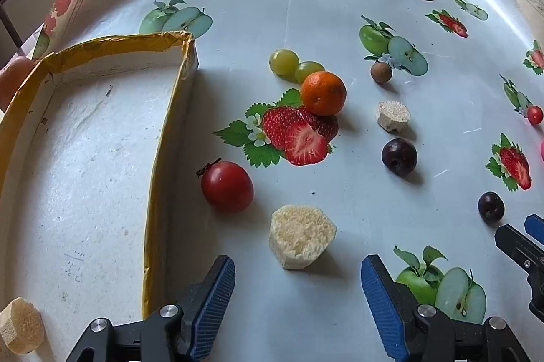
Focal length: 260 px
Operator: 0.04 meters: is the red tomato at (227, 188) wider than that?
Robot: No.
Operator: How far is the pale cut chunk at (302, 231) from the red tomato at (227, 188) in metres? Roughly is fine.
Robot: 0.05
